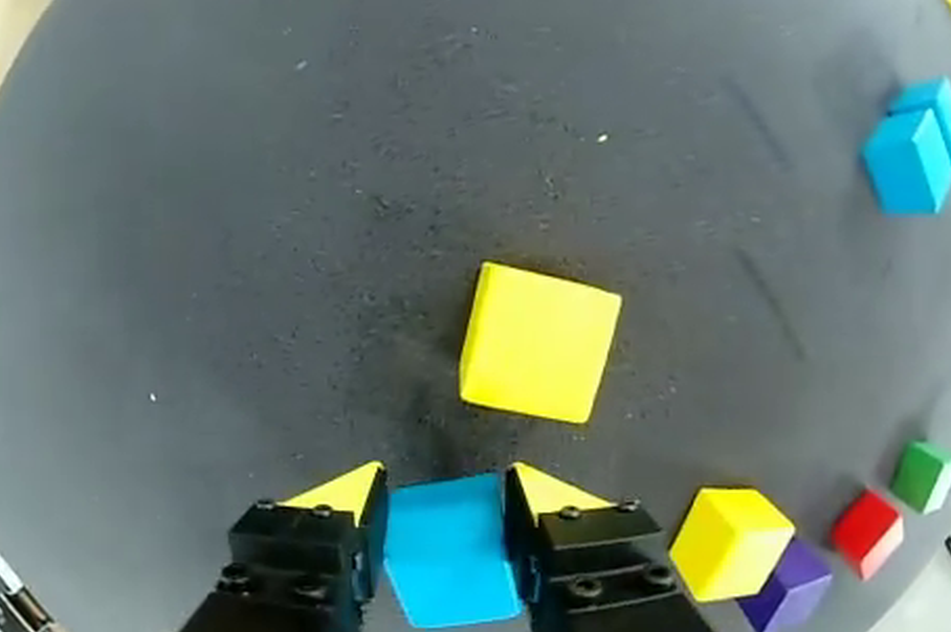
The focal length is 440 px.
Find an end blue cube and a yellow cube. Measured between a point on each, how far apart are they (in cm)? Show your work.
End blue cube: at (447, 563), depth ≈ 9.6 cm
Yellow cube: at (539, 329), depth ≈ 9.2 cm
Offset across the image ≈ 6.2 cm
Depth offset = 9.6 − 9.2 = 0.4 cm
Straight-line distance = √(offset across the image² + depth offset²) = √(6.2² + 0.4²) = 6.2 cm
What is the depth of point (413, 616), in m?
0.099
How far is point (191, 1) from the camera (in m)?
0.108
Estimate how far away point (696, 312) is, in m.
0.118
